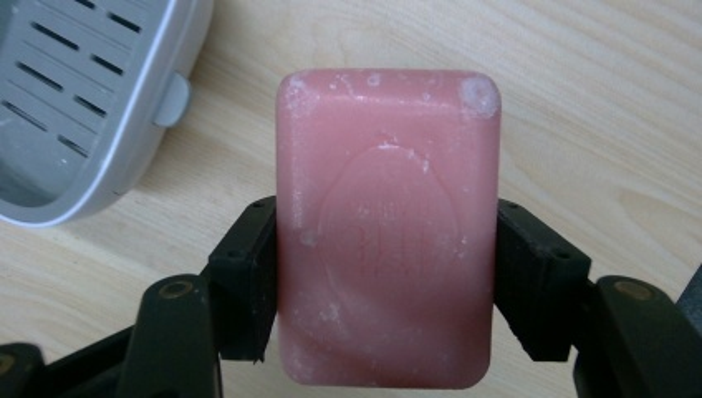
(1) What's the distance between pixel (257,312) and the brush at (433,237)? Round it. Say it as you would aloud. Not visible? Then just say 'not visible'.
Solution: not visible
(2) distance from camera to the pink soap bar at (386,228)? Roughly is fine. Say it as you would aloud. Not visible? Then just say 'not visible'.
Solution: seventy-eight millimetres
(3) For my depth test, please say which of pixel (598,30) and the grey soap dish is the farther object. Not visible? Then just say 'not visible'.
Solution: pixel (598,30)
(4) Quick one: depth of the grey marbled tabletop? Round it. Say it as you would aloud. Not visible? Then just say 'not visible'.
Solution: not visible
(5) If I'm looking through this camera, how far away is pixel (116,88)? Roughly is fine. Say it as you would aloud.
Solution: one hundred twenty-nine millimetres
